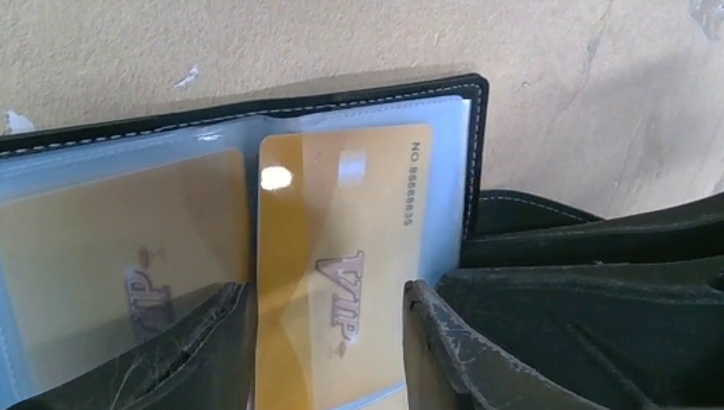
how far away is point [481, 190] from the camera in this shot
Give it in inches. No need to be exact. approx. 8in
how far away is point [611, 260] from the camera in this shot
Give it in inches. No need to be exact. approx. 7in
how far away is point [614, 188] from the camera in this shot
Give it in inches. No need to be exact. approx. 10in
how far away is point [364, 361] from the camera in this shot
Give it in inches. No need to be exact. approx. 7in
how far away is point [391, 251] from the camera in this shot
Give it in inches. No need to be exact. approx. 7in
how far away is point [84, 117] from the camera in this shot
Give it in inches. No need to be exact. approx. 5in
